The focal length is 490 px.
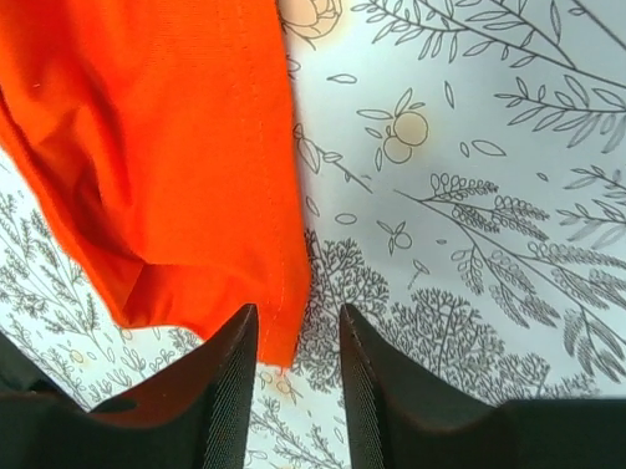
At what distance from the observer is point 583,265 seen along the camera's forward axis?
140 mm

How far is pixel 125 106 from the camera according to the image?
171 mm

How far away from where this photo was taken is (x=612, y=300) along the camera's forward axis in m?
0.141

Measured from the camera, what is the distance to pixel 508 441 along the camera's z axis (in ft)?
0.113

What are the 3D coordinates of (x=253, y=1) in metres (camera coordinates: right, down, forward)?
(-0.016, -0.064, 0.135)

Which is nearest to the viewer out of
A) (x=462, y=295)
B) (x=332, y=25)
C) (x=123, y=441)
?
(x=123, y=441)

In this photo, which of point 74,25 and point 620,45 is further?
point 74,25

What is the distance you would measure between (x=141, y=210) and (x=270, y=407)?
11.0 centimetres

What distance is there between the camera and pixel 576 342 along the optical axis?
0.152 metres

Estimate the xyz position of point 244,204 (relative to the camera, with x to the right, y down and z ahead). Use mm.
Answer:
(-24, -10, 168)

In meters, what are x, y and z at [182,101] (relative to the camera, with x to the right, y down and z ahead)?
(-0.042, -0.043, 0.158)

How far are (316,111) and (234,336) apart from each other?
0.244 feet

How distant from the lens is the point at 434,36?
128 mm

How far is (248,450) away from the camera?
0.252 m

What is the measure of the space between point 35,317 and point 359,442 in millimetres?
248

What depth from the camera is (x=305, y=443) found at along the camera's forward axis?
230mm

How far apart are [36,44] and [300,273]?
11.1 centimetres

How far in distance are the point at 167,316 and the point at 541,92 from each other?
164mm

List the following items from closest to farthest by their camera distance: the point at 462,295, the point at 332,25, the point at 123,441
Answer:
the point at 123,441 → the point at 332,25 → the point at 462,295

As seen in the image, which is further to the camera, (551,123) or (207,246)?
(207,246)

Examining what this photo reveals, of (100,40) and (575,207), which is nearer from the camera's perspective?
(575,207)

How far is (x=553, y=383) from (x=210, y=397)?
0.426 feet

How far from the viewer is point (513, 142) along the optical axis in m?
0.132
